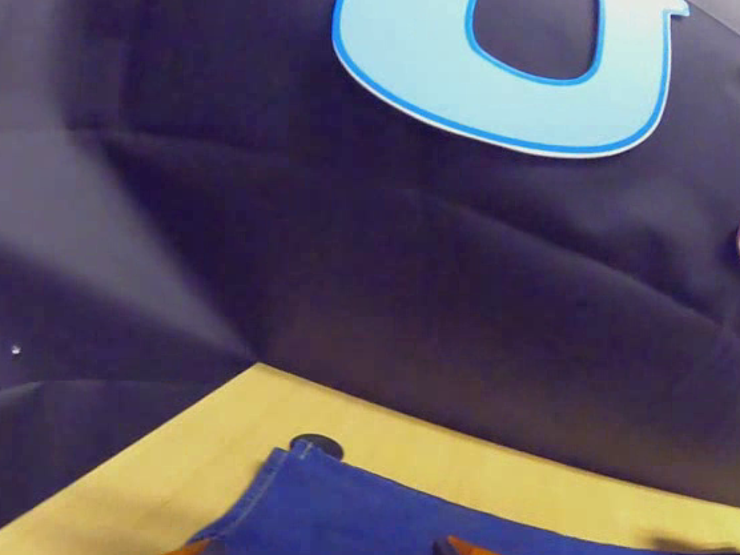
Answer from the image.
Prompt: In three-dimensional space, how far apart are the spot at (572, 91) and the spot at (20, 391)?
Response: Around 67.7 cm, point to point.

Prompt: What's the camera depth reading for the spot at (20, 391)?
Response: Roughly 37.8 cm from the viewpoint.

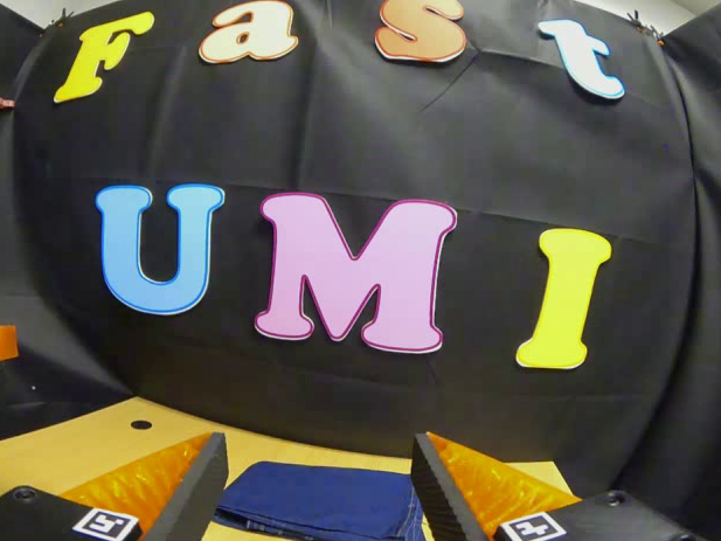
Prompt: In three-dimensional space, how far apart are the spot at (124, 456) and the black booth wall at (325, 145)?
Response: Around 84.6 cm, point to point.

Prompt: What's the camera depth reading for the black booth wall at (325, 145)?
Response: Roughly 69.4 cm from the viewpoint.

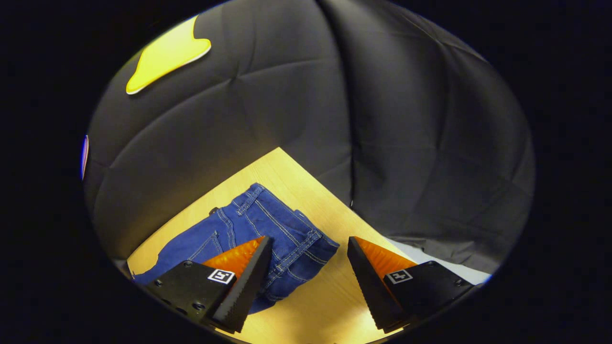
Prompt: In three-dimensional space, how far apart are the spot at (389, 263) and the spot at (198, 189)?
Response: Around 40.8 cm, point to point.

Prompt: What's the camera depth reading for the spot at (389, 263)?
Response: Roughly 8.4 cm from the viewpoint.

